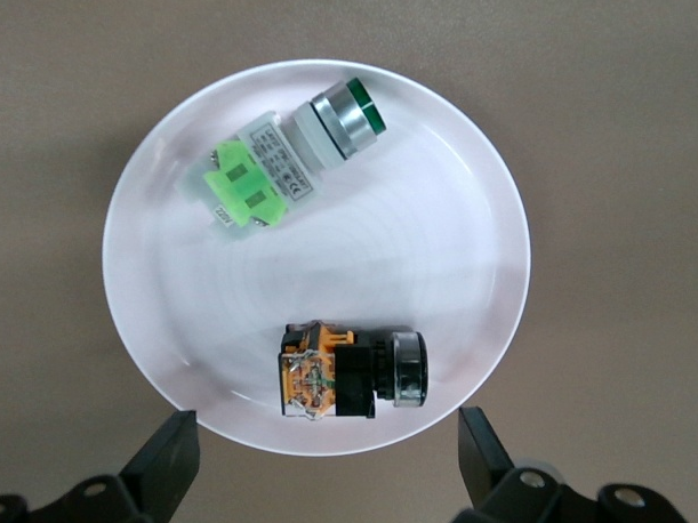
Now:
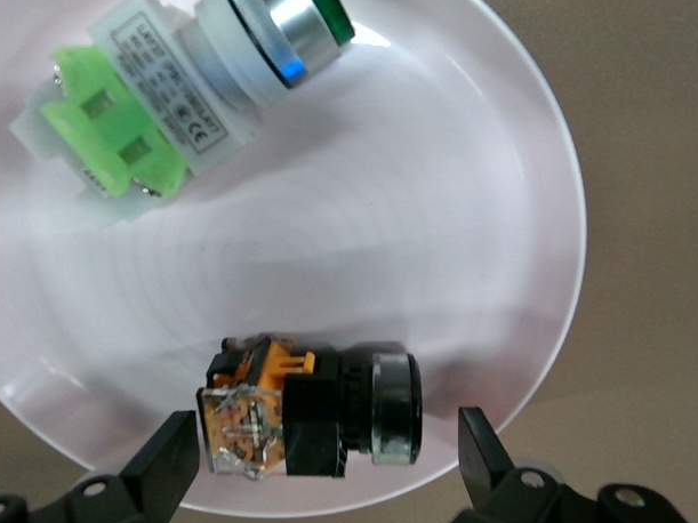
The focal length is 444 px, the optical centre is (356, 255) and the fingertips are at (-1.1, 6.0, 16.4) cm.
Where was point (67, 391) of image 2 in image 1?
[175, 362]
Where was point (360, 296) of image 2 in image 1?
[382, 292]
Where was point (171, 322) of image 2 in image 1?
[250, 313]
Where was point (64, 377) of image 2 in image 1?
[173, 353]
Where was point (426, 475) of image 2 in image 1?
[430, 419]
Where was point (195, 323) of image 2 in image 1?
[267, 314]
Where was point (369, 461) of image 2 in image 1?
[392, 405]
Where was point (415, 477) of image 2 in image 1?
[422, 421]
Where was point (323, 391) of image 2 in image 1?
[361, 355]
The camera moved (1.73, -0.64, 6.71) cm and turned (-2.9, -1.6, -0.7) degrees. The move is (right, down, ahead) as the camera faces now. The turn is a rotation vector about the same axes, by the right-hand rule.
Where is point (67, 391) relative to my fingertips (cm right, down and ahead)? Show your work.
Same point in image 1: (175, 362)
Lens distortion: small
Corrected for the turn = (175, 362) rotated by (2.9, 1.6, 0.7) degrees = (190, 335)
Parallax in x = 190 - 67 = 123 px
Pixels from centre = 190 - 356 = -166 px
Depth = (focal length · move right - pixels from centre · move ahead) / parallax = (444 · 1.73 - (-166) · 6.71) / 123 = (768.12 - (-1113.86)) / 123 = 1881.98 / 123 = 15.3 cm
Right of the camera ≈ -10.1 cm
Down from the camera ≈ 4.8 cm
Offset = (right, down, depth) - fingertips = (-10.1, 4.8, 15.3) - (-1.1, 6.0, 16.4) = (-9.0, -1.2, -1.1) cm
Between the fingers? no
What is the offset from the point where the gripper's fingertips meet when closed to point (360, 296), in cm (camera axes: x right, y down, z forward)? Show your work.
Same point in image 1: (382, 292)
Lens distortion: small
Corrected for the turn = (382, 292) rotated by (2.9, 1.6, 0.7) degrees = (394, 270)
Parallax in x = 394 - 360 = 34 px
Pixels from centre = 394 - 356 = 38 px
Depth = (focal length · move right - pixels from centre · move ahead) / parallax = (444 · 1.73 - 38 · 6.71) / 34 = (768.12 - 254.98) / 34 = 513.14 / 34 = 15.1 cm
Right of the camera = (x - centre x) · depth / focal length = (360 - 356) · 15.1 / 444 = 0.1 cm
Down from the camera = (y - centre y) · depth / focal length = (296 - 255) · 15.1 / 444 = 1.4 cm
Offset = (right, down, depth) - fingertips = (0.1, 1.4, 15.1) - (-1.1, 6.0, 16.4) = (1.2, -4.6, -1.3) cm
Between the fingers? no
